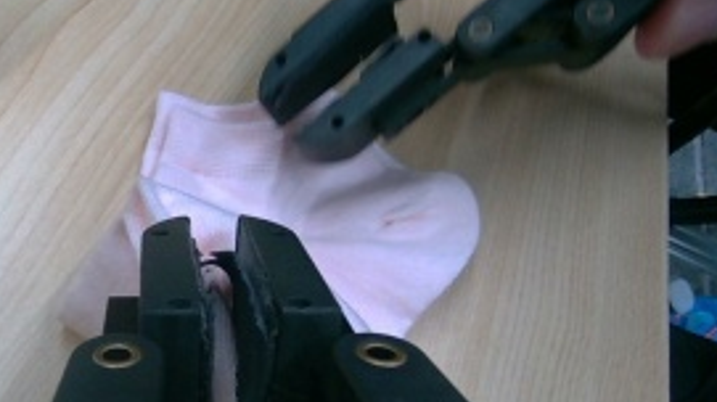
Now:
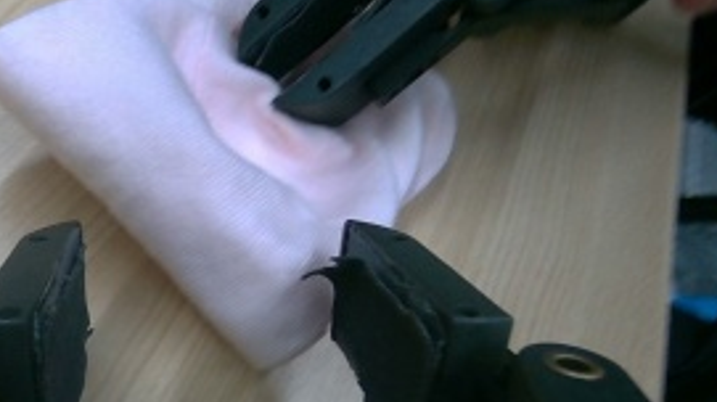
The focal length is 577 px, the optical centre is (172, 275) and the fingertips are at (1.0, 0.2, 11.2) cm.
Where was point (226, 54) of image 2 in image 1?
[262, 159]
